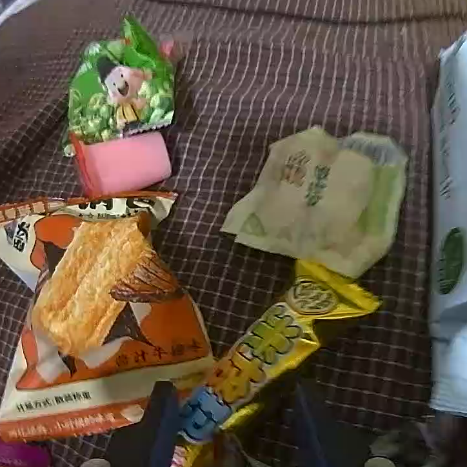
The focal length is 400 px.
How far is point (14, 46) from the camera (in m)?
0.287
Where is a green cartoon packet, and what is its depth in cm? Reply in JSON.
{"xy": [121, 89], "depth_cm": 16.4}
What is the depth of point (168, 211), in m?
0.173
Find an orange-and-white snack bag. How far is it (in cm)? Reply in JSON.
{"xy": [91, 308], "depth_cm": 12.7}
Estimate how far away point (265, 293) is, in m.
0.156
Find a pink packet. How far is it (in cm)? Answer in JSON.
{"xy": [123, 163], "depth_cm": 16.6}
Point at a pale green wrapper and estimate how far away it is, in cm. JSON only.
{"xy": [324, 192], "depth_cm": 15.1}
